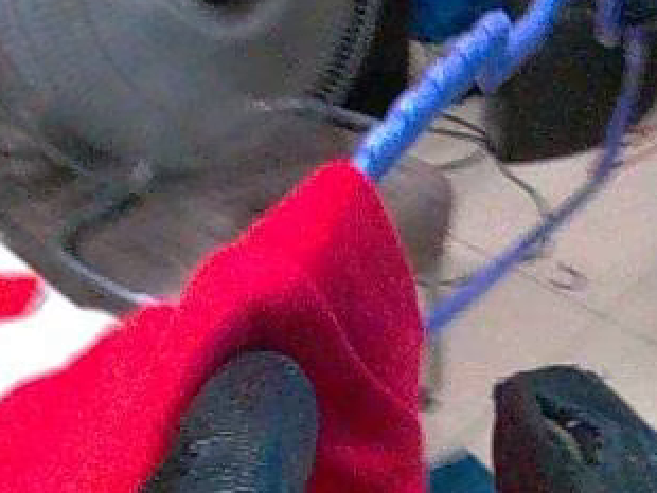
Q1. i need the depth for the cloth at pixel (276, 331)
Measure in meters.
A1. 0.100 m

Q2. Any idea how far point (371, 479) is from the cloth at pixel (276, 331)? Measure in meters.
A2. 0.034 m

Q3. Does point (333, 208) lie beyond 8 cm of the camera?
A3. yes

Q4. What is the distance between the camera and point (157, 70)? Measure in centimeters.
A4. 85.7 cm

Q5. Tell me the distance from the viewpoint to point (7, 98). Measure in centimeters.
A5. 81.7 cm

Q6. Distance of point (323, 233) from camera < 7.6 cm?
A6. no

